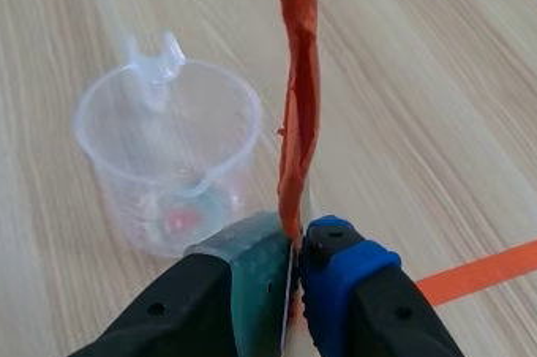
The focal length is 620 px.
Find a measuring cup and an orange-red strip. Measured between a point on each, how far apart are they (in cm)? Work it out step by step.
Measuring cup: pixel (166, 127), depth ≈ 42.6 cm
Orange-red strip: pixel (485, 272), depth ≈ 39.4 cm
Gap in the image plane ≈ 23.4 cm
Depth gap = 42.6 - 39.4 = 3.2 cm
Distance = sqrt(gap in the image plane^2 + depth gap^2) = sqrt(23.4^2 + 3.2^2) = 23.6 cm
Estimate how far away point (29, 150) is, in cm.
39.9
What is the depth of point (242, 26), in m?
0.503
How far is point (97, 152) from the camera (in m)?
0.298
